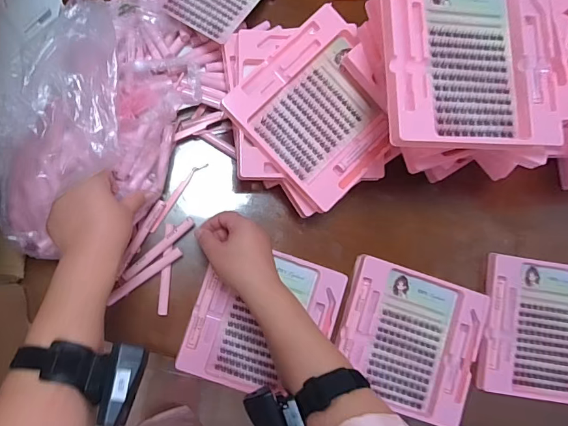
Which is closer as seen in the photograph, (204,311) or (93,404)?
(93,404)

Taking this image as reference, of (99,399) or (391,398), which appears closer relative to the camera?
(99,399)

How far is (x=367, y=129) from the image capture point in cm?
55.4

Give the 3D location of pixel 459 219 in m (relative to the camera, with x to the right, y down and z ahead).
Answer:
(0.262, 0.010, 0.672)

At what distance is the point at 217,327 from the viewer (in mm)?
572

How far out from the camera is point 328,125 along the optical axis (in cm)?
55.0

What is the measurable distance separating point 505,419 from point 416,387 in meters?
0.22

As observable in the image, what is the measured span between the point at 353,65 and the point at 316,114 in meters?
0.07

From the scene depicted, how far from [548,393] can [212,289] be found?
1.667ft

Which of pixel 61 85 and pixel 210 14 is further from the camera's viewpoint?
pixel 210 14

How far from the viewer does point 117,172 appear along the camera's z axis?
522mm

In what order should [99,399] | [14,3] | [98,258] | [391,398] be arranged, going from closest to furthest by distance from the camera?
[99,399] < [98,258] < [14,3] < [391,398]

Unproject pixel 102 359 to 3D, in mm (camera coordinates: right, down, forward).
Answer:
(-170, 136, 372)

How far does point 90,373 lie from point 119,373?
0.087 feet

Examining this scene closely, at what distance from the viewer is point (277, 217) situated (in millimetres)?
604

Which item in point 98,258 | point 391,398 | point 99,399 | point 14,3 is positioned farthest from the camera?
point 391,398

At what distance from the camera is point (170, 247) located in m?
0.56

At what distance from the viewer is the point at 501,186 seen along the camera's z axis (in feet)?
2.22

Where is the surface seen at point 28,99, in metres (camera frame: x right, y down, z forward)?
(-0.261, -0.116, 0.396)

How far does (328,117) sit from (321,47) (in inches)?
3.51

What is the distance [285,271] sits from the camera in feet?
1.98

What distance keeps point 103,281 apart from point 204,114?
0.30m

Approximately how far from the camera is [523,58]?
48.4 centimetres
